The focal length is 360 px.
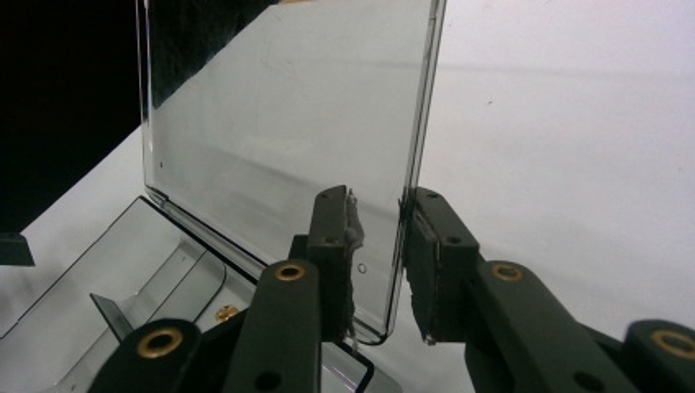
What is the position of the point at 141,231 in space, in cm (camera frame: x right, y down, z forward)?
(-12.5, 2.2, 21.6)

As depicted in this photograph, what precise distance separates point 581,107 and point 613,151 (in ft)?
0.11

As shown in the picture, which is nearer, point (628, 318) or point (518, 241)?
point (628, 318)

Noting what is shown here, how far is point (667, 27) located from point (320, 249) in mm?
237

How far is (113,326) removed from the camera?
0.18 metres

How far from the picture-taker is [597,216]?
0.479ft

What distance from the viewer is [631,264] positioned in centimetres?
13.1

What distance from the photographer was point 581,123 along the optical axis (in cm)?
17.6

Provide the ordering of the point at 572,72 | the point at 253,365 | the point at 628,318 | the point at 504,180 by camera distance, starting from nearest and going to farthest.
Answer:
the point at 253,365, the point at 628,318, the point at 504,180, the point at 572,72

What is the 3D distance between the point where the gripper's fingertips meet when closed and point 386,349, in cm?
6.7

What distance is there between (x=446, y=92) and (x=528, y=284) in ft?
0.61

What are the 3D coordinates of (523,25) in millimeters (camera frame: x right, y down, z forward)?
(119, -115, 239)

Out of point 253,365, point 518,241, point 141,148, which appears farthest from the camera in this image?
point 141,148

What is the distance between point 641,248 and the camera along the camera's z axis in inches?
5.24

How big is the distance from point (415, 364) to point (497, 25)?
9.09 inches

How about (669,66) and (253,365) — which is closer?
(253,365)

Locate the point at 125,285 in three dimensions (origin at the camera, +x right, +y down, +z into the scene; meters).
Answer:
(-0.137, 0.056, 0.219)

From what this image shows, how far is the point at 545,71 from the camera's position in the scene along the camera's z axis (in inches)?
8.13

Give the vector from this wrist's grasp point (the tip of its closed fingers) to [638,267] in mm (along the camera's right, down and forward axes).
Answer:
(98, 20, 17)

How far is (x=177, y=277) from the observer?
221mm

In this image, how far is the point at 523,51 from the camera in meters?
0.22

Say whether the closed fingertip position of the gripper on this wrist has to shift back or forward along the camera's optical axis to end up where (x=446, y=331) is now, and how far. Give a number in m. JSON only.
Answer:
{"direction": "back", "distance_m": 0.035}

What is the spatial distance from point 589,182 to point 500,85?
84 mm

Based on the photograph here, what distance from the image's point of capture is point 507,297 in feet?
0.20

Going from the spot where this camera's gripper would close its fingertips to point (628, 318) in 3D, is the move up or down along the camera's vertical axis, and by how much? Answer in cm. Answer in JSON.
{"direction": "down", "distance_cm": 3.6}

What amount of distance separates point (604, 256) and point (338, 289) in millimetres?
118

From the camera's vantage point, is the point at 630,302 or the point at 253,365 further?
the point at 630,302
